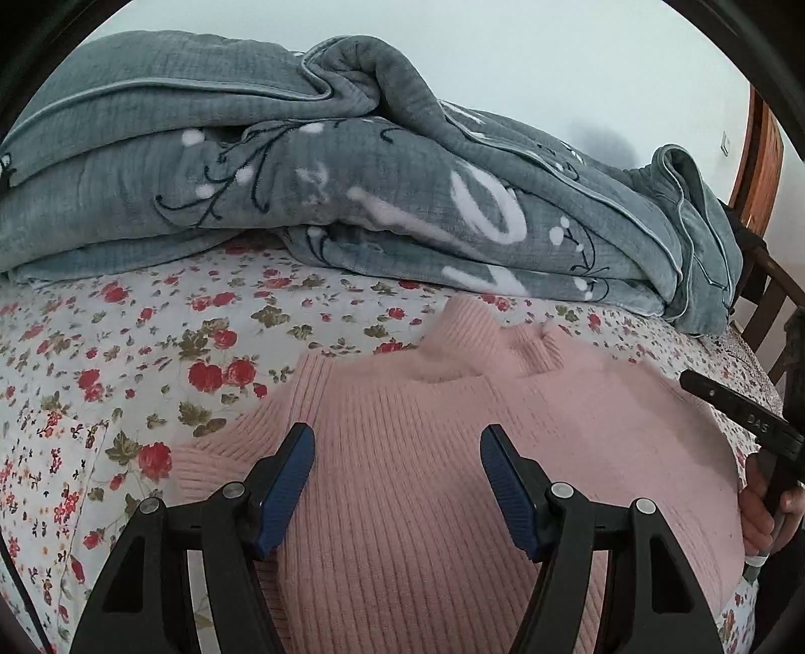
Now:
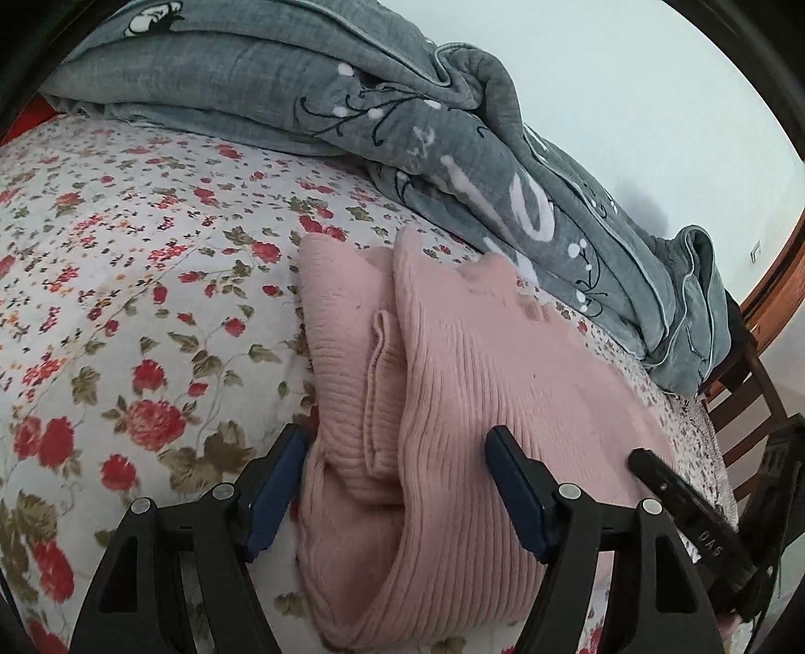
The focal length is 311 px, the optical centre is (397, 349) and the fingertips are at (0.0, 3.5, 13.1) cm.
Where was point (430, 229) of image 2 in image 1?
[371, 289]
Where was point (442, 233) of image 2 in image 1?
[388, 286]
